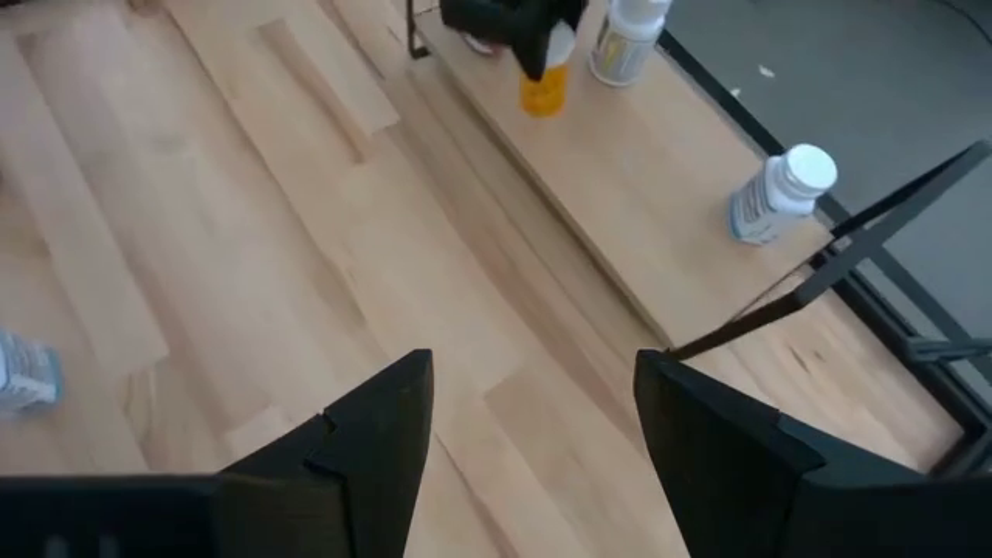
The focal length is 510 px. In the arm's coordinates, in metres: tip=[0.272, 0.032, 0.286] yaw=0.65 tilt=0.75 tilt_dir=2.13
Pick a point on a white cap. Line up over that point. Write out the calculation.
White cap: pixel (811, 168)
Where the gripper would land: (474, 455)
Error right in the picture ≈ 0.241 m
Error up in the picture ≈ 0.193 m
Picture right, in the arm's axes = (cos(yaw), sin(yaw)) = (cos(0.65), sin(0.65)) = (0.796, 0.605)
Picture up, in the arm's axes = (-sin(yaw), cos(yaw)) = (-0.605, 0.796)
Move = error right × picture right + error up × picture up = 0.241 × (0.796, 0.605) + 0.193 × (-0.605, 0.796) = (0.075, 0.299) m
Goal = tip + move = (0.272, 0.032) + (0.075, 0.299) = (0.347, 0.331) m
Length of the move = √(0.075² + 0.299²) = 0.308 m
Already lined up (within 0.02 m)? 0.308 ≥ 0.02, so no
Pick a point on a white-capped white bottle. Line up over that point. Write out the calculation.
White-capped white bottle: pixel (772, 202)
Where the gripper would land: (474, 455)
Error right in the picture ≈ 0.223 m
Error up in the picture ≈ 0.179 m
Picture right, in the arm's axes = (cos(yaw), sin(yaw)) = (cos(0.65), sin(0.65)) = (0.796, 0.605)
Picture up, in the arm's axes = (-sin(yaw), cos(yaw)) = (-0.605, 0.796)
Move = error right × picture right + error up × picture up = 0.223 × (0.796, 0.605) + 0.179 × (-0.605, 0.796) = (0.069, 0.277) m
Goal = tip + move = (0.272, 0.032) + (0.069, 0.277) = (0.341, 0.309) m
Length of the move = √(0.069² + 0.277²) = 0.285 m
Already lined up (within 0.02 m)? 0.285 ≥ 0.02, so no
